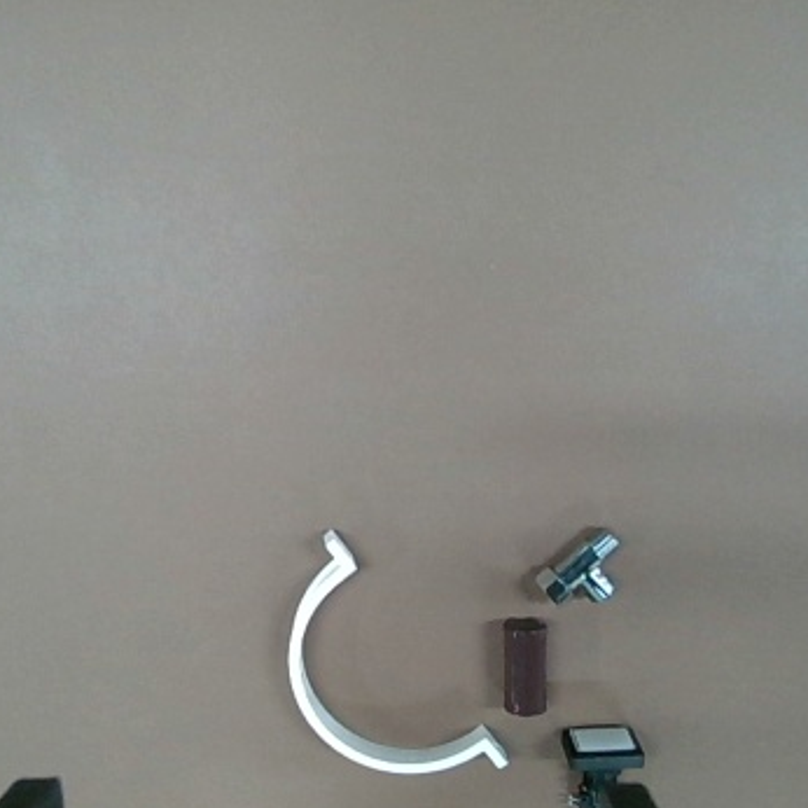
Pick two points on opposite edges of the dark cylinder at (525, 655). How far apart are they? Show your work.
True span ≈ 6.7 cm
Opposite edges: (525, 617), (525, 715)
Span in the image = 715 - 617 = 98 px
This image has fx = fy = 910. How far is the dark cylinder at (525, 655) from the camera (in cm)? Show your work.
Distance from the camera = focal length × true span / span in the image = 910 × 6.7 / 98 = 62.2 cm
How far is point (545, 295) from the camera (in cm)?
58.4
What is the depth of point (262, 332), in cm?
58.3
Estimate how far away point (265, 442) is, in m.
0.596
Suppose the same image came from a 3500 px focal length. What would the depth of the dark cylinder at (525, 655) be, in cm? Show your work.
Distance from the camera = focal length × true span / span in the image = 3500 × 6.7 / 98 = 239.3 cm
